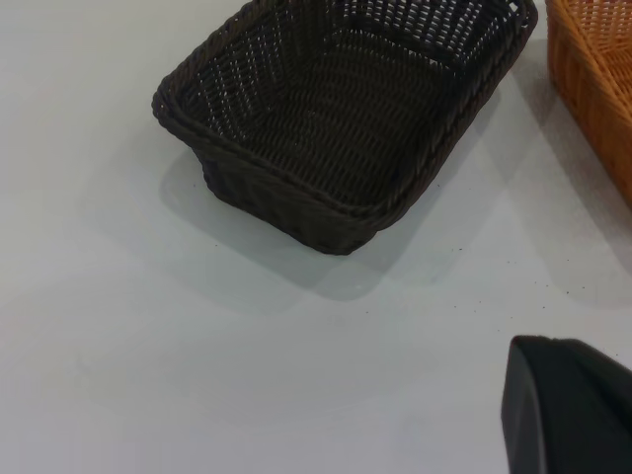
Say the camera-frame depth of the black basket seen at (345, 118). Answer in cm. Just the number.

56.1

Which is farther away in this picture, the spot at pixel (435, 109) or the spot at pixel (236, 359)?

spot at pixel (435, 109)

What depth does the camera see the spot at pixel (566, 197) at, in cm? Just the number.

53.9

